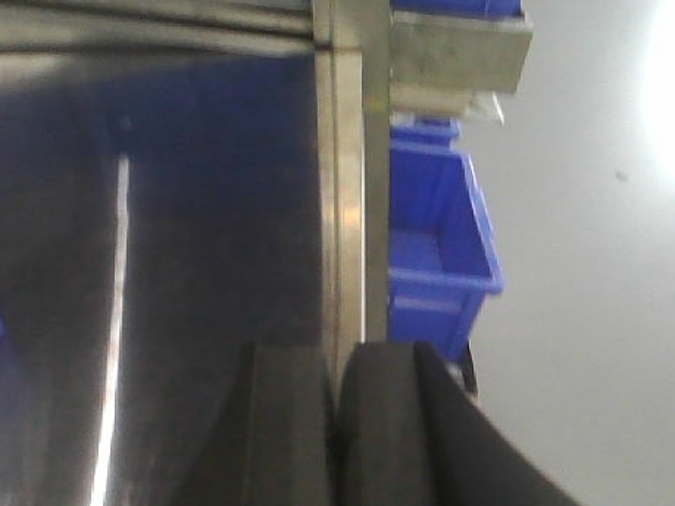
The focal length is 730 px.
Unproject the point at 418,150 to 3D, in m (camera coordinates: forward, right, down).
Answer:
(1.342, 0.149, -0.190)

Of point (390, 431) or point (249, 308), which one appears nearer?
point (390, 431)

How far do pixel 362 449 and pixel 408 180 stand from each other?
4.320 ft

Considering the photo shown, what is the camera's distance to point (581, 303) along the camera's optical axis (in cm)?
140.2

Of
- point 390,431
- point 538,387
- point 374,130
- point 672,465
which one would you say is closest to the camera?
point 390,431

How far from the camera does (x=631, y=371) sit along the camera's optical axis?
1.267 meters

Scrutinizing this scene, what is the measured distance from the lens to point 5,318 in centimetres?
36.1

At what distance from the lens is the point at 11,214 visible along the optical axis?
43.2 cm

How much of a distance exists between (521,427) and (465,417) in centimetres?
117.2

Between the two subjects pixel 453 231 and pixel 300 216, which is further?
pixel 453 231

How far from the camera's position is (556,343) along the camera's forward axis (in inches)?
52.03

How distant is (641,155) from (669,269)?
460 mm

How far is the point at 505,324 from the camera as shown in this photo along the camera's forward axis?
1.366 metres

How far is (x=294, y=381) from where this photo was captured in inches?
4.00

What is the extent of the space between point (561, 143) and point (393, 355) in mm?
1885

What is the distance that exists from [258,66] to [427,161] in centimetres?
79.4

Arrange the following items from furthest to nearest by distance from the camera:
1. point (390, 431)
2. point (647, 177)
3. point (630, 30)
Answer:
point (630, 30) → point (647, 177) → point (390, 431)

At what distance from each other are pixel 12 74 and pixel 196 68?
14.6 cm

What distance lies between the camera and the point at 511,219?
1622mm

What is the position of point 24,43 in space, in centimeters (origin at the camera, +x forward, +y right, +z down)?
(61.5, -26.8, -18.0)

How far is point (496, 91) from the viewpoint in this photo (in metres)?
0.681

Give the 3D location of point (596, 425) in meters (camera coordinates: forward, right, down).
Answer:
(1.181, 0.407, 0.271)

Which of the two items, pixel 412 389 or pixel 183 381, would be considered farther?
pixel 183 381
